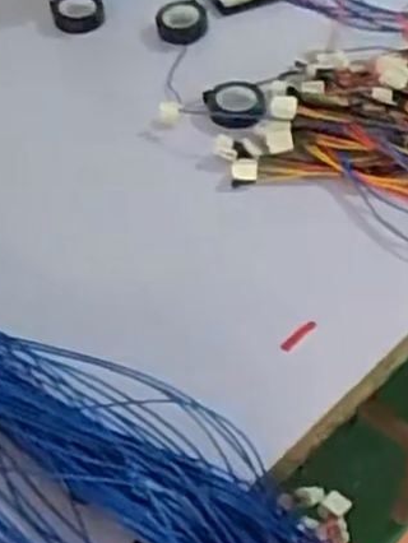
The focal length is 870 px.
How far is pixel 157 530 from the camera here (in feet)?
2.073

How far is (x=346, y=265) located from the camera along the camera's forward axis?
3.166 ft

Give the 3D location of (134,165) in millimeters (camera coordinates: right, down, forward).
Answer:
(-72, -112, 934)

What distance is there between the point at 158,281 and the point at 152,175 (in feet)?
0.389

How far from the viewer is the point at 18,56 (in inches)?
38.96

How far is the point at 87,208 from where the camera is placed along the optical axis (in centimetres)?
95.0

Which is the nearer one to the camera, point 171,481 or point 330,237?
point 171,481

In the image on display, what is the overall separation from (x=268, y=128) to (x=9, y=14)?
434 mm

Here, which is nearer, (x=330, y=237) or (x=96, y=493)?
(x=96, y=493)

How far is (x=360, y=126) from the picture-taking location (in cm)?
88.0

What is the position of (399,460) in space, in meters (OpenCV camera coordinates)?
(0.323, 0.313, 1.409)

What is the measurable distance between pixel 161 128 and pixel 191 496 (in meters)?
0.421

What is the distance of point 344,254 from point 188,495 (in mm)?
394

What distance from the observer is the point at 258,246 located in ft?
3.064

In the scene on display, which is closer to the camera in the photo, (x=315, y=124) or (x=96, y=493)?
(x=96, y=493)

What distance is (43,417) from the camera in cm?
67.0

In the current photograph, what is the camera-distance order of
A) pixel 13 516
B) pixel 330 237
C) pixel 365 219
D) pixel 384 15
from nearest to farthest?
1. pixel 13 516
2. pixel 365 219
3. pixel 330 237
4. pixel 384 15

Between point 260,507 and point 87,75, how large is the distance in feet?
1.796

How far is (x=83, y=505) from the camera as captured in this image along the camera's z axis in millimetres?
638

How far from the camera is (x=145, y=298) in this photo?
983mm

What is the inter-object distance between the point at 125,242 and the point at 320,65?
287 millimetres

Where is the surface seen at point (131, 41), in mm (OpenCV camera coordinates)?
(-81, -266, 1027)

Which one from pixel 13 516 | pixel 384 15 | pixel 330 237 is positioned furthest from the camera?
pixel 384 15
